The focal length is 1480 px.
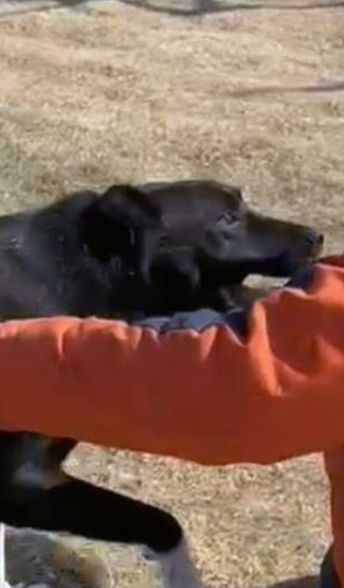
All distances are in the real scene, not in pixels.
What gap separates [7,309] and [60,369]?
103 centimetres

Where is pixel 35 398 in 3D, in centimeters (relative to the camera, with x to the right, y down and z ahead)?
(-19, 14, 202)

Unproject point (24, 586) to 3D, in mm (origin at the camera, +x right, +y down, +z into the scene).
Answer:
(-352, 699, 3500)

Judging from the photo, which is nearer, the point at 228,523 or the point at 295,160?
the point at 228,523

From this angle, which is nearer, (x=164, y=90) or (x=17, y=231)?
(x=17, y=231)

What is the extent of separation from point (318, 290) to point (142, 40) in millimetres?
5508

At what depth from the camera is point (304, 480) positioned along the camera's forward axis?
3.84m

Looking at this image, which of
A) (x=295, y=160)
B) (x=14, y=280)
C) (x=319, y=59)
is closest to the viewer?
(x=14, y=280)

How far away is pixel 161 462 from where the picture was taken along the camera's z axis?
3.95m

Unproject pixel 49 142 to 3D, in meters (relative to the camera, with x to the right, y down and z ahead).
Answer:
(-0.49, -0.60, 5.89)

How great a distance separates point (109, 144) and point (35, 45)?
1.52m

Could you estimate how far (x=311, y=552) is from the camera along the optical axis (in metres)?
3.59

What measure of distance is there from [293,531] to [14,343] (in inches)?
69.8

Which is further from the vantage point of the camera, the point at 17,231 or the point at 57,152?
the point at 57,152

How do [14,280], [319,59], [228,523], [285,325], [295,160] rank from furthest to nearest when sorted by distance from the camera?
[319,59]
[295,160]
[228,523]
[14,280]
[285,325]

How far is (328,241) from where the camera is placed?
499cm

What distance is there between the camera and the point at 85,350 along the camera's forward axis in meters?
2.00

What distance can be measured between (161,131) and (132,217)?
2836mm

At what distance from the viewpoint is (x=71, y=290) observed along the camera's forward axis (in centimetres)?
312

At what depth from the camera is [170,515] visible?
3.32m

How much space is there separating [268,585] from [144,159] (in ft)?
8.36

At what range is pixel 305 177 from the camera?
5475mm

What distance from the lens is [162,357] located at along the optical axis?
1.95 meters
